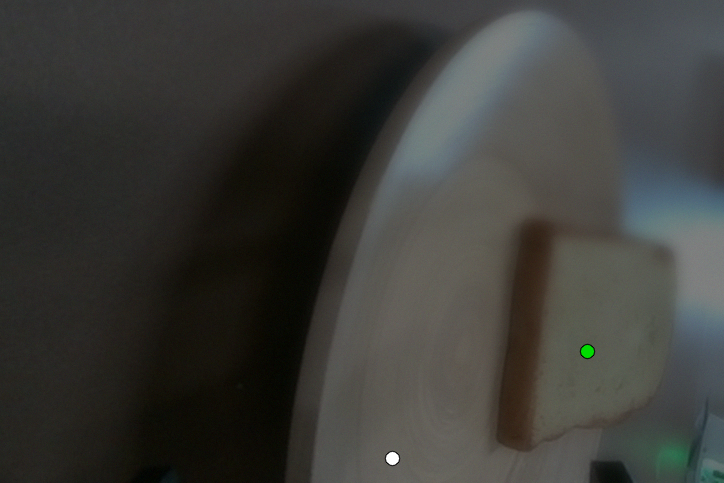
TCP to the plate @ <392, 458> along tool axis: 0.10 m
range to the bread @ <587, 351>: 0.38 m
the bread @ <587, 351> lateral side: Right
